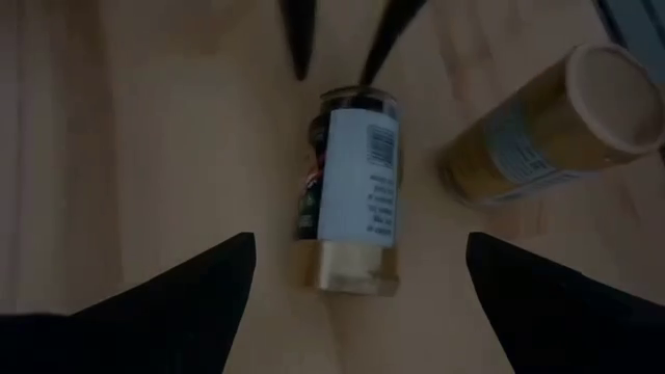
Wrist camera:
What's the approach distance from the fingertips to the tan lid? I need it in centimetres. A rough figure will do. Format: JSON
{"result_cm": 6}
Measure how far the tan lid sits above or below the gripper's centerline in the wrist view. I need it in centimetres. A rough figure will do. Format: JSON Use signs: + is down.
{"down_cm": -4}
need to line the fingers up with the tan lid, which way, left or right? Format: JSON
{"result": "right"}
